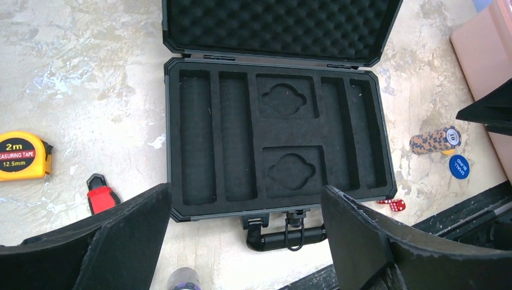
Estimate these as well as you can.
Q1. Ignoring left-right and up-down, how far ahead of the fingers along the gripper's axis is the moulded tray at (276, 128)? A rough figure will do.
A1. 0.18 meters.

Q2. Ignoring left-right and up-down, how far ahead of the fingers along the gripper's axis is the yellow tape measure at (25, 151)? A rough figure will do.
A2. 0.11 meters.

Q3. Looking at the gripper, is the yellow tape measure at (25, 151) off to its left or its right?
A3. Left.

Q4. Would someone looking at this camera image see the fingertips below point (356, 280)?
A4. No.

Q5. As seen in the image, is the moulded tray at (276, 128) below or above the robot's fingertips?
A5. Above.

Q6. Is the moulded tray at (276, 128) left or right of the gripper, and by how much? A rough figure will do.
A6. Right: 0.03 meters.

